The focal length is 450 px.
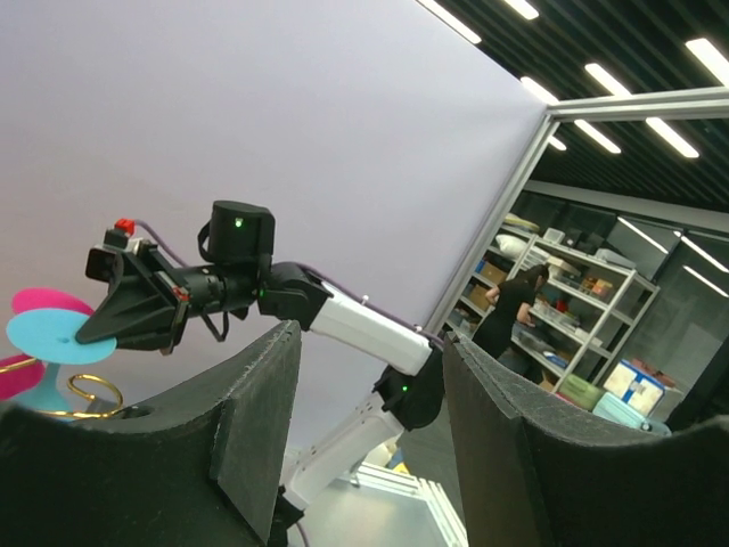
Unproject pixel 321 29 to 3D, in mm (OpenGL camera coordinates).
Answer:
(-86, 428, -760)

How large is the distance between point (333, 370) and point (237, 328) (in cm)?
22.9

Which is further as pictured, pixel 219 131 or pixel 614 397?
pixel 614 397

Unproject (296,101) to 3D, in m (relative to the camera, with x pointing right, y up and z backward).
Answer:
(-0.133, 0.311, -0.784)

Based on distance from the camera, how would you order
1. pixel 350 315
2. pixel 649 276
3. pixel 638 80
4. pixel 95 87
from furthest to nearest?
pixel 649 276, pixel 638 80, pixel 95 87, pixel 350 315

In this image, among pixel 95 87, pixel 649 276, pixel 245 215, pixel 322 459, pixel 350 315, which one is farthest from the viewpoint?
pixel 649 276

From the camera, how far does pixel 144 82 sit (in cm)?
71.3

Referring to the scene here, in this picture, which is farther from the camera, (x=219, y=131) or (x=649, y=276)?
(x=649, y=276)

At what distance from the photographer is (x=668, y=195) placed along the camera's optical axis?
4.237m

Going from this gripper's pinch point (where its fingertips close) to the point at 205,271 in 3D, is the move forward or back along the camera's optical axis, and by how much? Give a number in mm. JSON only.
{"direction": "forward", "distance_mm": 332}

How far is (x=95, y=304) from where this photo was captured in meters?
0.793

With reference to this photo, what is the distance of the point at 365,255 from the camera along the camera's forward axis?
90.7 cm

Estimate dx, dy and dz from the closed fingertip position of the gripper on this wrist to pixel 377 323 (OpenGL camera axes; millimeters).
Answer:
(8, -40, -430)

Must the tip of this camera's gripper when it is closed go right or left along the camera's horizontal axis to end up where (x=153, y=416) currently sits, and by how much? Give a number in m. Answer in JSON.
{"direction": "left", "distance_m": 0.033}

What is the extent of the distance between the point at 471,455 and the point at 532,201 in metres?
5.985

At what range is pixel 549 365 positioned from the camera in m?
4.216

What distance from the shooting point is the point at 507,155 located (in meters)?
0.928

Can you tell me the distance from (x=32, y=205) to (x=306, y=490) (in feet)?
2.096

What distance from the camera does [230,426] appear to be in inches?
3.08

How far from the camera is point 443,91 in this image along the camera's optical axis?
0.851 metres

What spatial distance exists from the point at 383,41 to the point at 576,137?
156.61 inches

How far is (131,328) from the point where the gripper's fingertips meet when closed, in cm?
31.8

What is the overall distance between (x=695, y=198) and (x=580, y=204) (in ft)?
3.992

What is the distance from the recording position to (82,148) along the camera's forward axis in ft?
2.358

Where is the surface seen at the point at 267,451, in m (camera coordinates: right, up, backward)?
(-0.025, -0.041, -0.105)

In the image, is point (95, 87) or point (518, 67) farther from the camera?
point (518, 67)

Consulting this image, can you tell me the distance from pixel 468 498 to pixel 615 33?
122.99 inches
